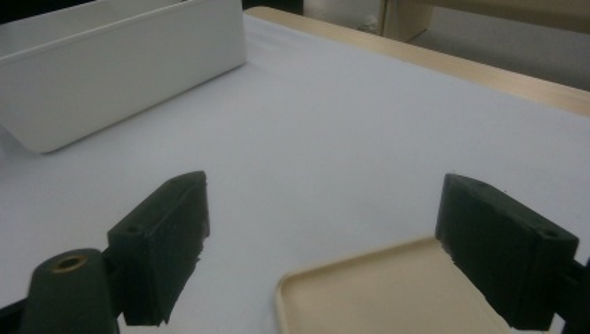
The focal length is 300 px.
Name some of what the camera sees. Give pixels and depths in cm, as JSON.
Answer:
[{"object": "beige case", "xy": [395, 292], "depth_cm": 18.2}]

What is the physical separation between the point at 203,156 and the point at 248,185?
59mm

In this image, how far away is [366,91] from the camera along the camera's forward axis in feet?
1.12

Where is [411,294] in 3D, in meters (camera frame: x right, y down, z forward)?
(0.070, 0.076, 0.180)

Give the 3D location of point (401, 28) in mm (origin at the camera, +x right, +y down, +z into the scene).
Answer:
(657, -850, 1848)

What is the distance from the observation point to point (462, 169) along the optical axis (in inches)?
9.80

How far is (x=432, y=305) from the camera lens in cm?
17.5

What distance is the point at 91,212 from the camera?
24.2 centimetres

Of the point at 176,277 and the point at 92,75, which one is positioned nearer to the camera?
the point at 176,277

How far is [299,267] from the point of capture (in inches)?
7.59

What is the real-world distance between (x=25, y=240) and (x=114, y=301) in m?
0.23

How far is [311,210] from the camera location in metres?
0.23

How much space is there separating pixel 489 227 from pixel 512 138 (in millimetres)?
251

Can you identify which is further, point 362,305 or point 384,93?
point 384,93

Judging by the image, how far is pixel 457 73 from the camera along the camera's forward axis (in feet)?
1.30

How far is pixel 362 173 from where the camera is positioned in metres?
0.25

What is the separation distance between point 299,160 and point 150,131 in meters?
0.16

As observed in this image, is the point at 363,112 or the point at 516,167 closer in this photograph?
the point at 516,167
